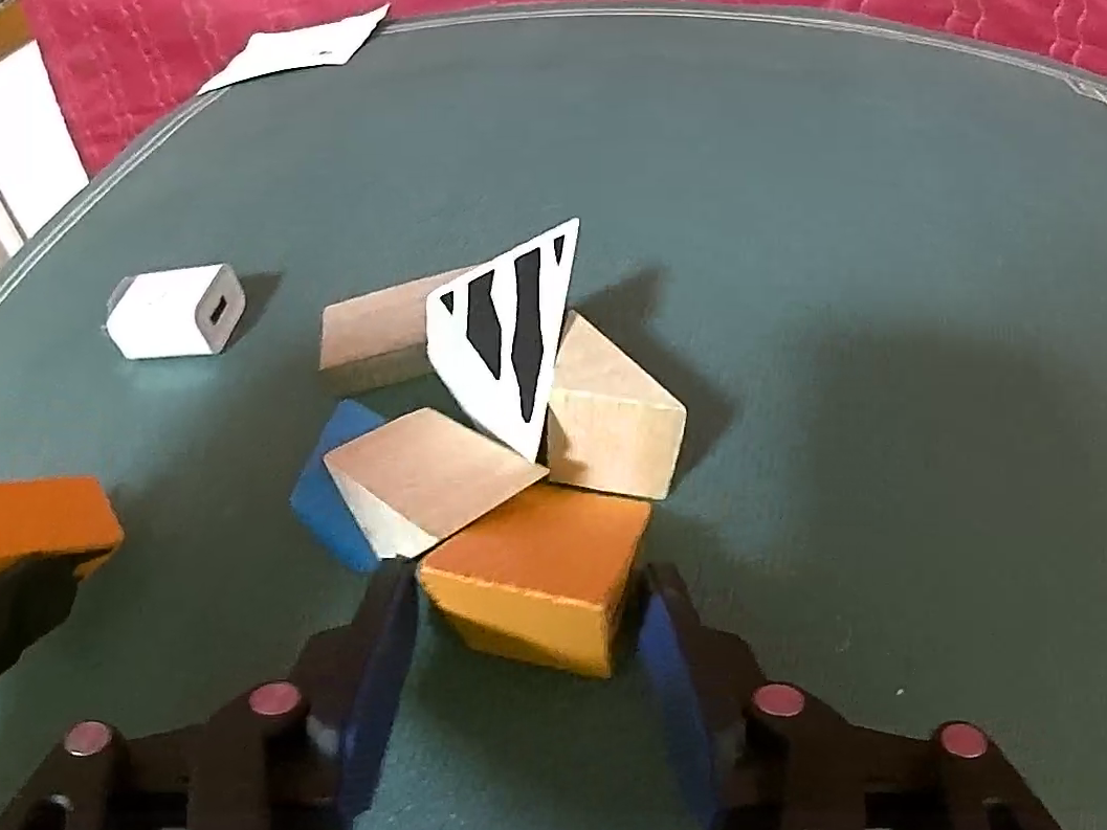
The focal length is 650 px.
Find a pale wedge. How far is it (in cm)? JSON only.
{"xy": [429, 479], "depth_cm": 12.2}
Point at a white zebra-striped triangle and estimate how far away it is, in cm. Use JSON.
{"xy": [512, 337], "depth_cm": 14.0}
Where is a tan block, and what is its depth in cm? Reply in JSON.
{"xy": [373, 333], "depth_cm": 17.6}
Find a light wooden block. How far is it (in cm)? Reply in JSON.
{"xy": [614, 423], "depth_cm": 13.0}
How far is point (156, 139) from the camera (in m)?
0.386
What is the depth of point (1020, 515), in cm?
12.2
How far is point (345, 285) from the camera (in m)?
0.218
